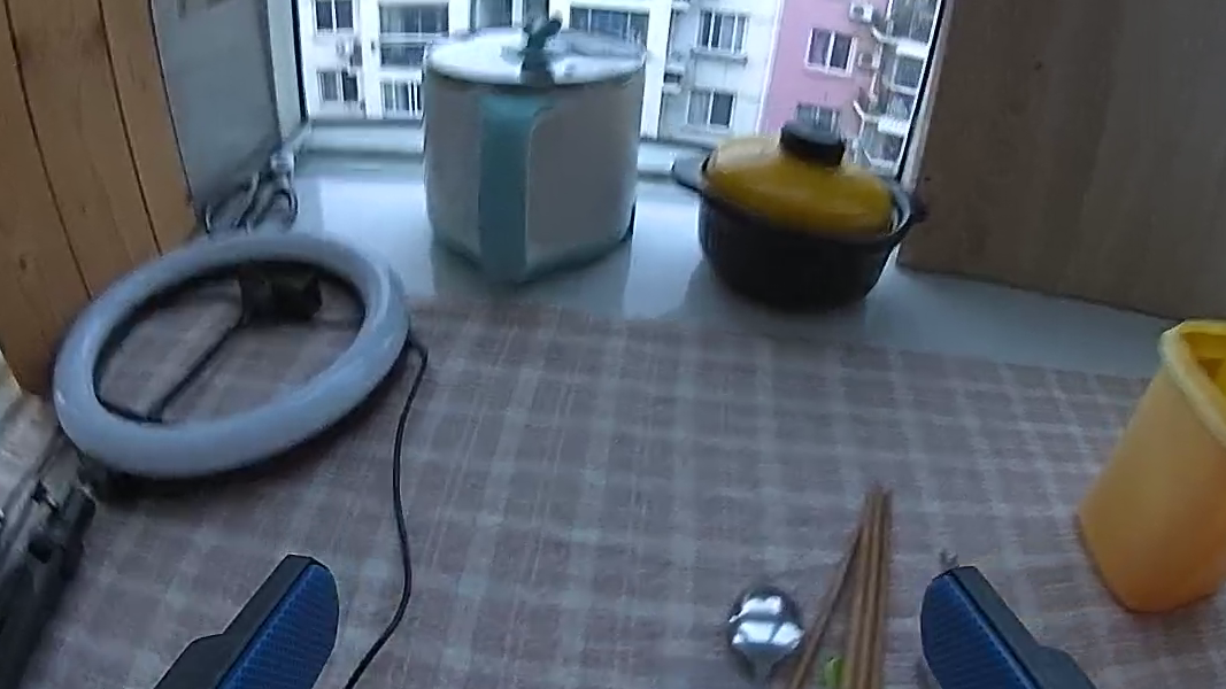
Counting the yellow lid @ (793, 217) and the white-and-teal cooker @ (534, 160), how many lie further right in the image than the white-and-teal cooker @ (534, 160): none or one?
one
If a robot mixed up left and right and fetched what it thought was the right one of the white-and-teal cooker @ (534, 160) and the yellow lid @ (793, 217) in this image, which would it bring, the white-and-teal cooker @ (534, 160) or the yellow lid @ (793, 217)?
the white-and-teal cooker
